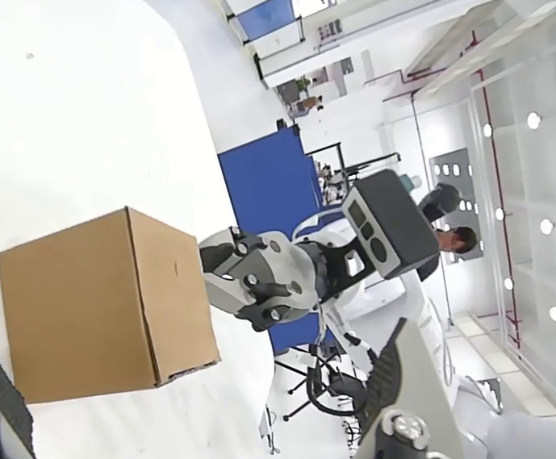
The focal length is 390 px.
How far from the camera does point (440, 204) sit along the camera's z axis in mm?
2546

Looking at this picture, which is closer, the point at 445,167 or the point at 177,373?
the point at 177,373

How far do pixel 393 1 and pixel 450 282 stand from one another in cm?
441.2

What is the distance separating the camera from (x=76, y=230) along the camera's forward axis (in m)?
0.17

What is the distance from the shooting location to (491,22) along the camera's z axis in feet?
23.50

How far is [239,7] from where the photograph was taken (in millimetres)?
5671

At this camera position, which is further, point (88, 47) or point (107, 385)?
point (88, 47)

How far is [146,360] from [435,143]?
7696mm

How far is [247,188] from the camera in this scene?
43.70 inches

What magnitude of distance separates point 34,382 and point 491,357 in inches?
317.80

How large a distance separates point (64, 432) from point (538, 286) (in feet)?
26.41

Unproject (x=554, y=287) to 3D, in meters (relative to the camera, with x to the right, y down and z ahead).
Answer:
(4.203, 0.905, 6.606)

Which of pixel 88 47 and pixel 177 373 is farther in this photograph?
pixel 88 47

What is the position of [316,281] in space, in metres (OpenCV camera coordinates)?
(0.033, 0.044, 0.342)

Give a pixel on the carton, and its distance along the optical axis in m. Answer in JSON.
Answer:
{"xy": [106, 306], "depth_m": 0.161}

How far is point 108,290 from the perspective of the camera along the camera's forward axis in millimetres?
162

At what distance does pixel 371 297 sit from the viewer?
0.38m

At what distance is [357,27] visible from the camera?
6408mm
